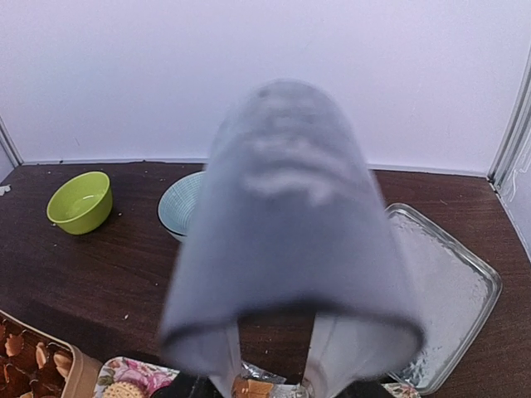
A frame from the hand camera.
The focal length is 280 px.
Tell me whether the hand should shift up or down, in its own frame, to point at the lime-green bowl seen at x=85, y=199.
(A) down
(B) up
(A)
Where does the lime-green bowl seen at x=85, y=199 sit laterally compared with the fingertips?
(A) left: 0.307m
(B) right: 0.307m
(A)
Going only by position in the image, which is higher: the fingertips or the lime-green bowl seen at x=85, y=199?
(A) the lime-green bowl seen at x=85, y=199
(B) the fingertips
(A)
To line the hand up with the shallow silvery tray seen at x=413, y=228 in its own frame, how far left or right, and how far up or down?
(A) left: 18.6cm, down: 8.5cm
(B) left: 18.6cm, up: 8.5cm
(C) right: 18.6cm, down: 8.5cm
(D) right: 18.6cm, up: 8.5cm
(C)
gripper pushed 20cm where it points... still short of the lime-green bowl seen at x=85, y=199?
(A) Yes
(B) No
(A)
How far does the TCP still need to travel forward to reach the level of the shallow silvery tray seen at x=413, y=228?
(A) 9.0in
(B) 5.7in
(A)
